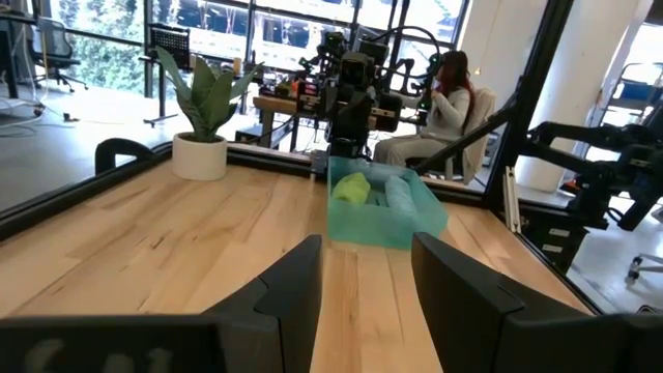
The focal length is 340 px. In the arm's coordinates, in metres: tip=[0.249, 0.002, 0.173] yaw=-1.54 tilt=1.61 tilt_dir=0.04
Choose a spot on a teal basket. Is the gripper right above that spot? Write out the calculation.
Teal basket: at (367, 224)
Spot straight below the gripper: below the picture
Error right in the picture: about 0.062 m
Error up in the picture: about 0.357 m
Picture right, in the arm's axes = (cos(yaw), sin(yaw)) = (cos(-1.54), sin(-1.54)) = (0.031, -1.000)
Picture up, in the arm's axes = (-sin(yaw), cos(yaw)) = (1.000, 0.031)
Move = error right * picture right + error up * picture up = 0.062 * (0.031, -1.000) + 0.357 * (1.000, 0.031) = (0.359, -0.051) m
New position = tip + move = (0.249, 0.002) + (0.359, -0.051) = (0.608, -0.049) m
Distance to move = sqrt(0.359^2 + (-0.051)^2) = 0.363 m
Lined up (within 0.02 m)? 0.363 >= 0.02, so no
